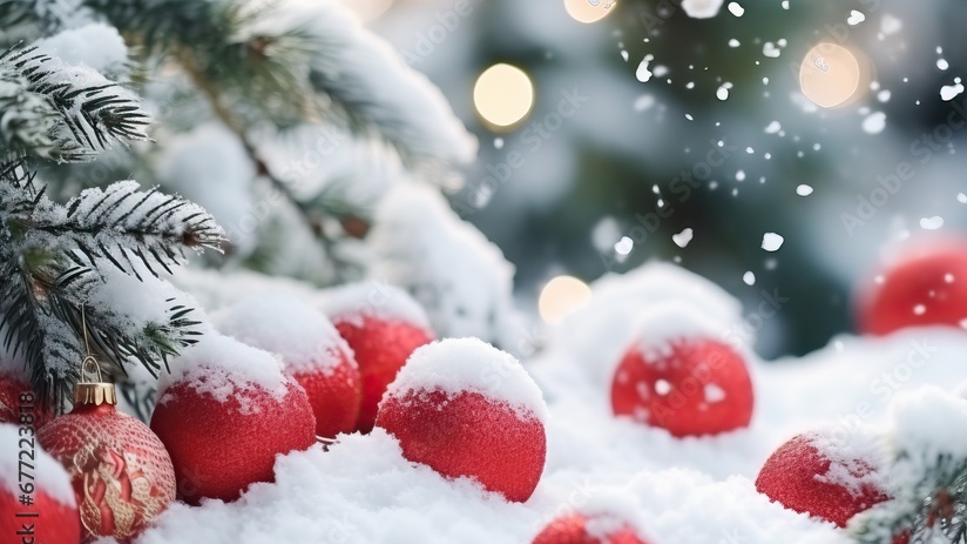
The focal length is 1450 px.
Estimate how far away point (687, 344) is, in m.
0.803
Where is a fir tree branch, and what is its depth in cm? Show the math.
Position in the image: (127, 228)
Edge pixels: (26, 230), (218, 228)
Span in the image = √((218 − 26)² + (230 − 228)²) = 192 px
True span ≈ 7.6 cm
Depth = focal length × true span ÷ span in the image = 1450 × 7.6 ÷ 192 = 57.4 cm
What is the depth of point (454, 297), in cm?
83.8
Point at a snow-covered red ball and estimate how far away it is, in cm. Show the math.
Position in the image: (470, 416)
Edge pixels: (401, 369), (543, 467)
Span in the image = √((543 − 401)² + (467 − 369)²) = 173 px
True span ≈ 7.5 cm
Depth = focal length × true span ÷ span in the image = 1450 × 7.5 ÷ 173 = 62.9 cm
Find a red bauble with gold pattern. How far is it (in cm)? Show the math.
Position in the image: (110, 464)
Edge pixels: (78, 384), (142, 530)
Span in the image = √((142 − 78)² + (530 − 384)²) = 159 px
True span ≈ 6.3 cm
Depth = focal length × true span ÷ span in the image = 1450 × 6.3 ÷ 159 = 57.5 cm
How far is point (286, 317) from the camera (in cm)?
68.5
